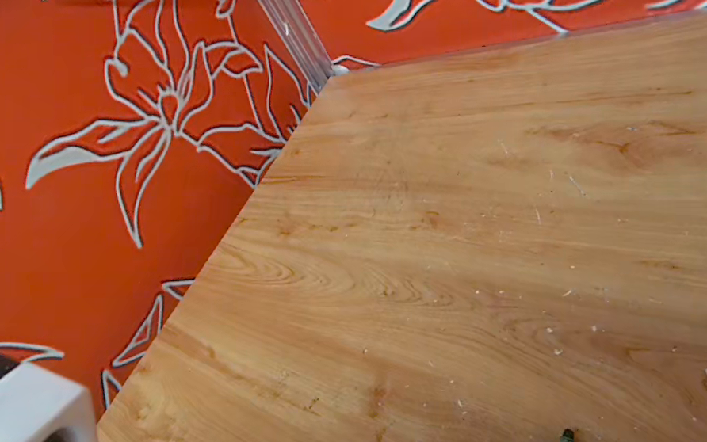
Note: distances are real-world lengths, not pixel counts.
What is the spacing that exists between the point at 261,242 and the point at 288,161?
0.472 feet

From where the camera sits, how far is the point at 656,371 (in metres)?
0.391

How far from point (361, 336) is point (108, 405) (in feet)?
1.227

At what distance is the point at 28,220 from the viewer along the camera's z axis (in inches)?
21.60

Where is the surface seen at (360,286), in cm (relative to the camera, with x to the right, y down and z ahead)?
(0.1, 6.0, 54.5)

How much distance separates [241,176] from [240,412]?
38.0cm

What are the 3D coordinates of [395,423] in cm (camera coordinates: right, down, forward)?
(2.8, 14.8, 43.6)

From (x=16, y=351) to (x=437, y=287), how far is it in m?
0.470

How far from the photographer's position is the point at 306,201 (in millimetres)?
677

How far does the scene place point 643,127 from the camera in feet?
1.716

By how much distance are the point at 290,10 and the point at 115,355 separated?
0.538 meters

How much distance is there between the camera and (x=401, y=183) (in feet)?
2.024

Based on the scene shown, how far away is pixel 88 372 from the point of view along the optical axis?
0.619 meters

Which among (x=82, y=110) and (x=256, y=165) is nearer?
(x=82, y=110)

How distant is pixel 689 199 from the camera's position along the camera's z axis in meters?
0.461

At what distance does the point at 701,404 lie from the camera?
370 millimetres

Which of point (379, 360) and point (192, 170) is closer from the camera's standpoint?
point (379, 360)

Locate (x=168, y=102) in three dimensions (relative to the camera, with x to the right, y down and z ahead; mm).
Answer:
(-252, -152, 687)

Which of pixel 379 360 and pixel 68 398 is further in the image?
pixel 379 360

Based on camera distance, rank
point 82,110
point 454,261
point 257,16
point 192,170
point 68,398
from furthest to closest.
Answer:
point 257,16, point 192,170, point 82,110, point 454,261, point 68,398

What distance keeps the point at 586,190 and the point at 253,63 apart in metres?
0.488

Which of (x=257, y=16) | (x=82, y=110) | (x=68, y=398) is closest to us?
(x=68, y=398)

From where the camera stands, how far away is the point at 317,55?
2.817ft
